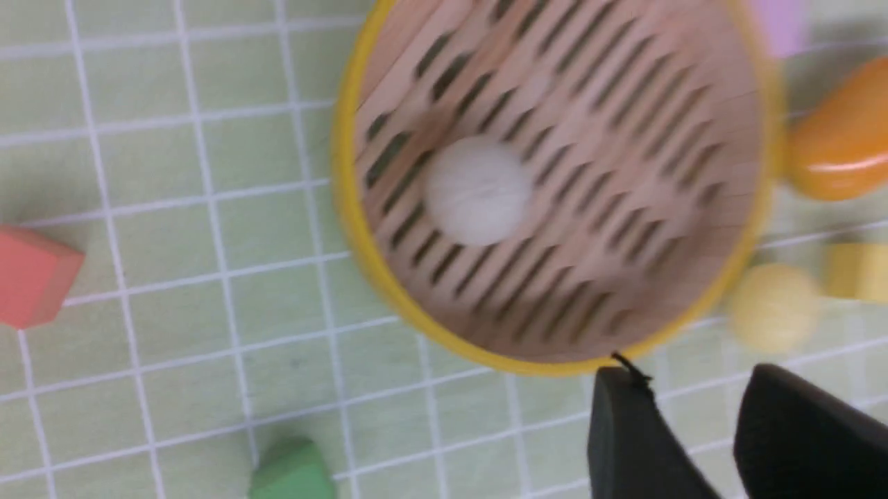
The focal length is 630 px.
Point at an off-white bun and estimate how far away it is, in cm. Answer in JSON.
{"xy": [479, 184], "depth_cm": 32.2}
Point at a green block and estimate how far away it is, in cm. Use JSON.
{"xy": [291, 477], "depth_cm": 31.8}
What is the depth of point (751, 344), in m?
0.40
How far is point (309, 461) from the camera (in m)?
0.33
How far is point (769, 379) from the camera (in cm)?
10.9
